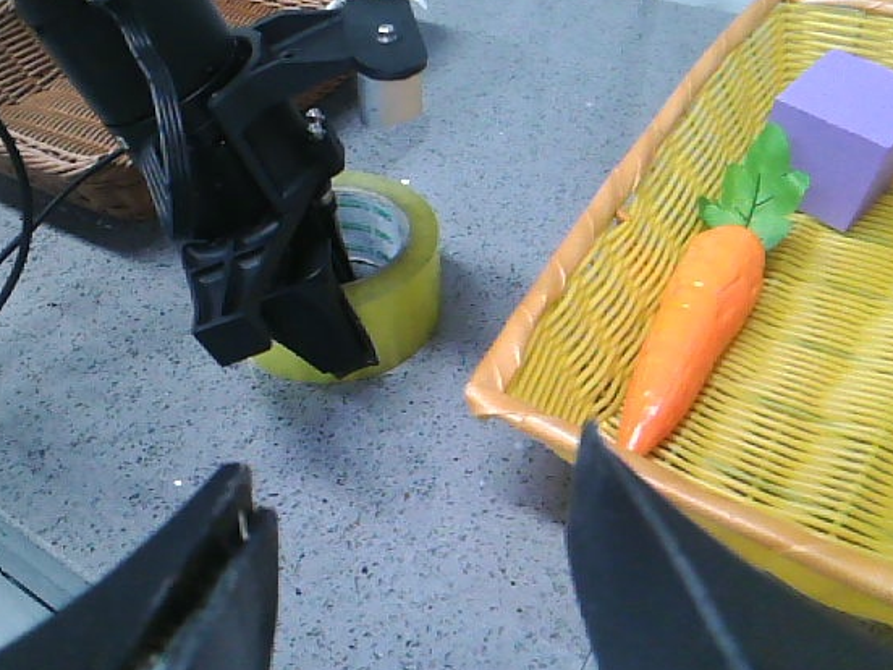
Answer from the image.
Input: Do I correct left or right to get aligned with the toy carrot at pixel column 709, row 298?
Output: right
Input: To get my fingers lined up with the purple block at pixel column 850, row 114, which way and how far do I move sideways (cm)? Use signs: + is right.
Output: +21.7
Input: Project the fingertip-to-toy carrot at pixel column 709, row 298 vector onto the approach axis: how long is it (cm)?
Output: 23.3
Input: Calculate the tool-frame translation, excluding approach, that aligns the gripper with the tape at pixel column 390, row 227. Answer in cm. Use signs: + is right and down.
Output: (-1.1, +4.1)
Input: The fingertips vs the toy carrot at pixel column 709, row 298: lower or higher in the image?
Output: lower
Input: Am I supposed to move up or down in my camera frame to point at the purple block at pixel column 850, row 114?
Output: up
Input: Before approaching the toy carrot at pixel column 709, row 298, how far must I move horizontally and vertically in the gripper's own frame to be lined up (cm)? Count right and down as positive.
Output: (+13.1, +5.4)
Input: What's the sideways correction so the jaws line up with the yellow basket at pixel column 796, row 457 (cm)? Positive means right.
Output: +15.7
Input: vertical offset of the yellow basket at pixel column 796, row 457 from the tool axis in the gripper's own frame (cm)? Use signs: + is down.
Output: +10.6
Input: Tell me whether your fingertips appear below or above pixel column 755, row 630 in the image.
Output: above
